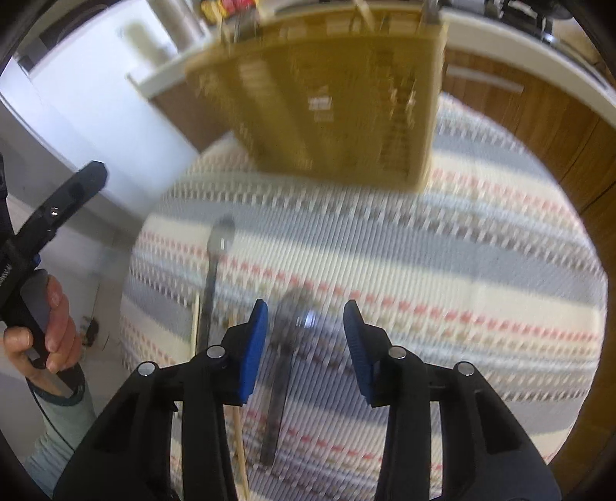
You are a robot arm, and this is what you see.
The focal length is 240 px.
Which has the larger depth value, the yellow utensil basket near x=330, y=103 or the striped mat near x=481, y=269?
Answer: the striped mat
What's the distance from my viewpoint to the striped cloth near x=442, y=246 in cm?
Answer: approximately 16.9 centimetres
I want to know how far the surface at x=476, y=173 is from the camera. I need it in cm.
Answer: approximately 17.7 centimetres
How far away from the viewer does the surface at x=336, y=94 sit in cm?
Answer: approximately 11.9 centimetres
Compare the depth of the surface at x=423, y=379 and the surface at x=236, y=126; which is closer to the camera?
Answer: the surface at x=423, y=379
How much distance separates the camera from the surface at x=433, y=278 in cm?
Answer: approximately 16.3 centimetres
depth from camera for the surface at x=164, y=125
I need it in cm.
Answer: approximately 47.0 centimetres
